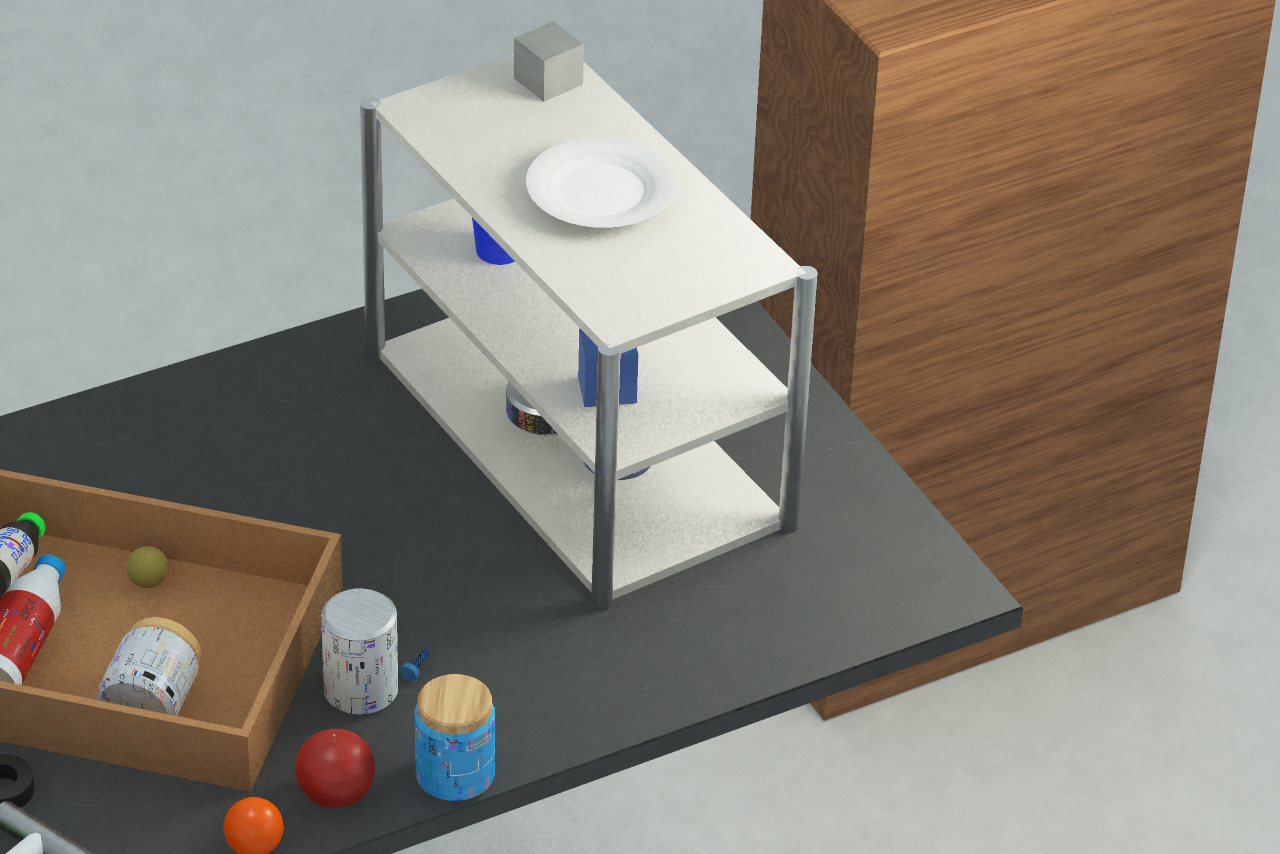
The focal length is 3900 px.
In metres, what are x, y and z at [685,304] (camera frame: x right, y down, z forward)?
(0.045, -0.120, 3.834)

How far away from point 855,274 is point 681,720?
2.834 ft

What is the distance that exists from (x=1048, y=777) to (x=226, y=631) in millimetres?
1411

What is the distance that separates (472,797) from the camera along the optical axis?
12.400 ft

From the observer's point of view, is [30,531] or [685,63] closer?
[30,531]

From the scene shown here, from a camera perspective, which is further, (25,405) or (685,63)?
(685,63)

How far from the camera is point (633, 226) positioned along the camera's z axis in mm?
3927

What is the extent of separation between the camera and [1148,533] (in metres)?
5.129

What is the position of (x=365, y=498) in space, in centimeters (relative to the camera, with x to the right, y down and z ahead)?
(-28.9, 7.5, 411.4)

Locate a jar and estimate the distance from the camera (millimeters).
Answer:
(152,667), 3796 millimeters

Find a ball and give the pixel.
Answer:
(253, 826)

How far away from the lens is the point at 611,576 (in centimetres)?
396.8

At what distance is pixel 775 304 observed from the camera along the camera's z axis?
188.81 inches

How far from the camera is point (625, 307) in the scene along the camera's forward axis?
3.828 metres

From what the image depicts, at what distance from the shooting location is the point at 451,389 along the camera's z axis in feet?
13.890

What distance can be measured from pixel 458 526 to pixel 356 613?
289mm

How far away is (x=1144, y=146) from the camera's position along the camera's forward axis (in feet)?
15.293

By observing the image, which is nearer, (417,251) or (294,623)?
(294,623)

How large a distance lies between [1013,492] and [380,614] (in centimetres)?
133.8
